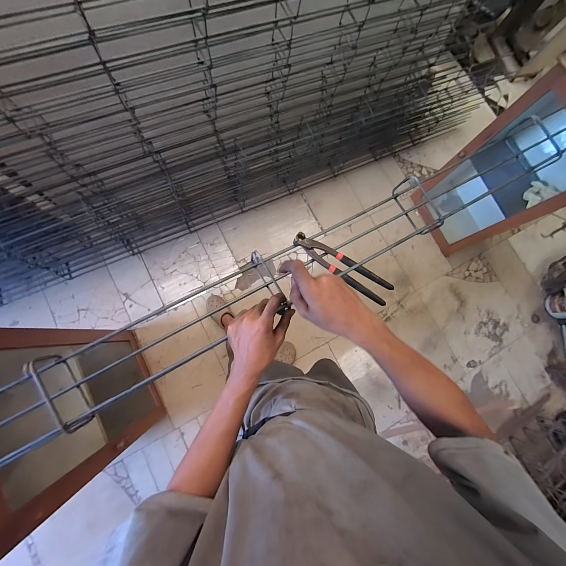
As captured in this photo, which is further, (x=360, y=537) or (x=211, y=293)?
(x=211, y=293)

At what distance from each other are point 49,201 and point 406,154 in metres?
2.311

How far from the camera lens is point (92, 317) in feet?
4.592

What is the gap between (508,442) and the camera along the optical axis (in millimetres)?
1585

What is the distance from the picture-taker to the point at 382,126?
160.0cm

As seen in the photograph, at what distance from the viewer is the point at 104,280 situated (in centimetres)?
144.3

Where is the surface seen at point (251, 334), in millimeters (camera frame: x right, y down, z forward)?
(-46, 76, 360)

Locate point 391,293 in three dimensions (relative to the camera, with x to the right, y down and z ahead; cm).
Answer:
(71.5, 6.9, 160.5)

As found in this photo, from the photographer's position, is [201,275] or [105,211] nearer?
[105,211]

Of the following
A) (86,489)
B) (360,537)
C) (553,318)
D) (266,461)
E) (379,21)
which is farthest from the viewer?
(553,318)

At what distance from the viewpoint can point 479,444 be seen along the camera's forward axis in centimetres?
29.9

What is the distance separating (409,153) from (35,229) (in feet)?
7.849

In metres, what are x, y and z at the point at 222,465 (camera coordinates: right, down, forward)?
(-0.085, 0.255, 0.340)

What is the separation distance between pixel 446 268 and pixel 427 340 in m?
0.521

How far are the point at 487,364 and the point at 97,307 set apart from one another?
99.78 inches

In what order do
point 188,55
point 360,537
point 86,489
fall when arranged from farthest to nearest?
point 86,489 > point 188,55 > point 360,537

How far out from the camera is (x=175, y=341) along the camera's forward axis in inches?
54.35

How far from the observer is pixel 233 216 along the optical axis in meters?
1.608

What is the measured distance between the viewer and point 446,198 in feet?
5.779

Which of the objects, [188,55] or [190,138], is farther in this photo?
[190,138]

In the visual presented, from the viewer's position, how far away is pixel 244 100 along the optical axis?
1070 mm

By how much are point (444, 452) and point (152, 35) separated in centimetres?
126.9

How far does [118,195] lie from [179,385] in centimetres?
107.7
